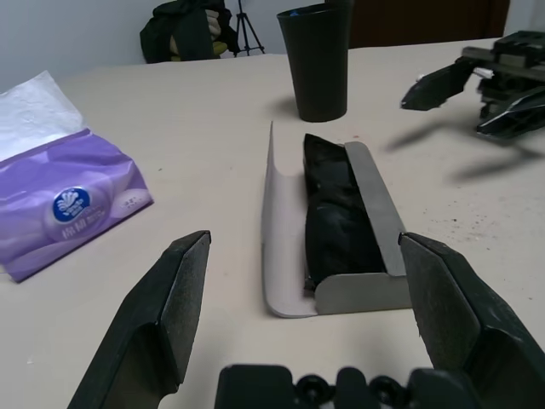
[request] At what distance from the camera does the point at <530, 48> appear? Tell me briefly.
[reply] Roughly 25.1 cm from the viewpoint.
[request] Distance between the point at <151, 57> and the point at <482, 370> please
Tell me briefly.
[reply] Just about 185.4 cm.
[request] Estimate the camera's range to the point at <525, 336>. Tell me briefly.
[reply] Close to 7.0 cm.
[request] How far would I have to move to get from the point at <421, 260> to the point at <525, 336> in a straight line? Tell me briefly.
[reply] Close to 3.6 cm.
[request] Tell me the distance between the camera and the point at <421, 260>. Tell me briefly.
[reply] The point at <421, 260> sits about 10.4 cm away.
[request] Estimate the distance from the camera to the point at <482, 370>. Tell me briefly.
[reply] I'd estimate 7.6 cm.
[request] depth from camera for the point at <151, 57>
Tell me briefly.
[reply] That's 162.6 cm.
